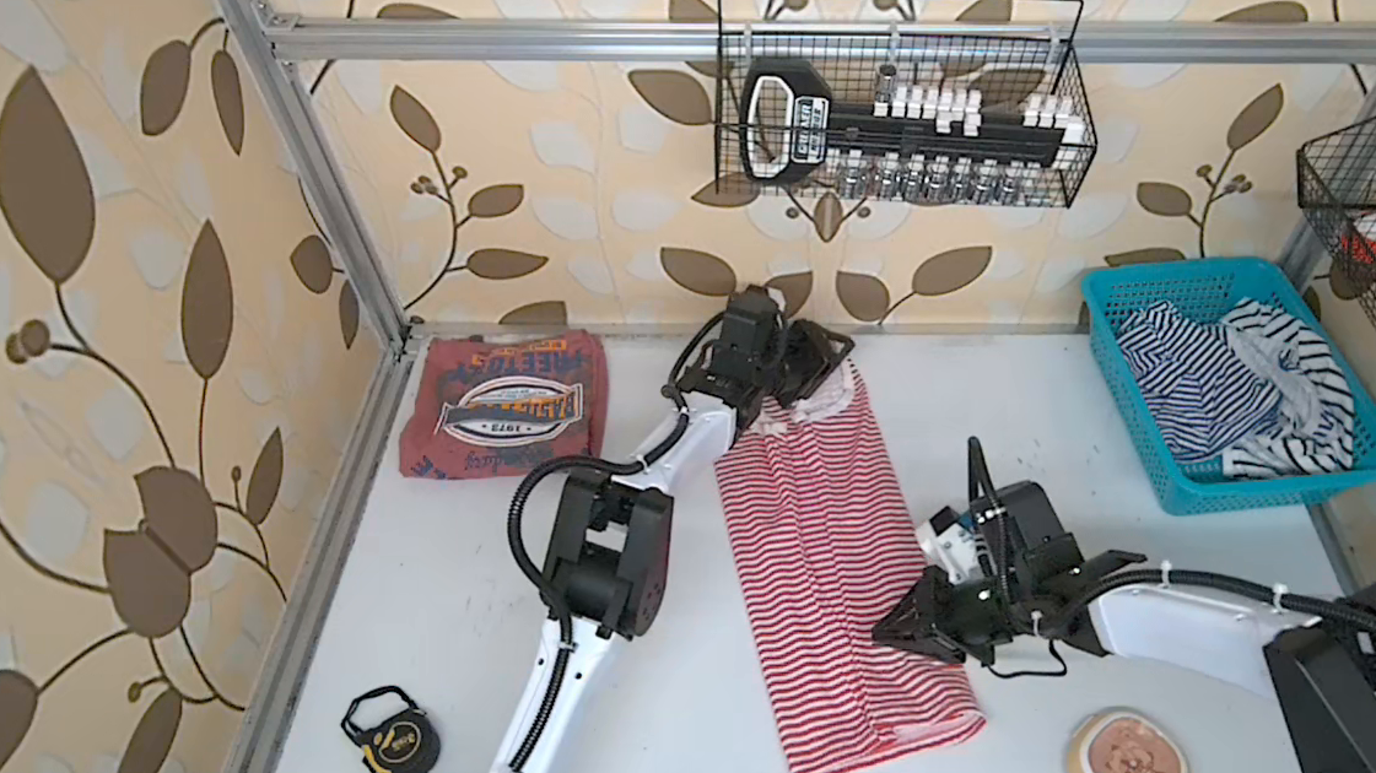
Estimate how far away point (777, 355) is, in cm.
98.5
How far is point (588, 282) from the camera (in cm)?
120.8
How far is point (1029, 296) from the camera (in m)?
1.230
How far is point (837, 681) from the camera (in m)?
0.912
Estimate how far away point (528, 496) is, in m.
0.671
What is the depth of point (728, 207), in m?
1.118
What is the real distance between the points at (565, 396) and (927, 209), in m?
0.507
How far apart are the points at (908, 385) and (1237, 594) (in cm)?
62.3
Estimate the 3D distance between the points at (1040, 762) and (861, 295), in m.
0.629
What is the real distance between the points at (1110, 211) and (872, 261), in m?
0.300
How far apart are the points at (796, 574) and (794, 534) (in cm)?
5.1
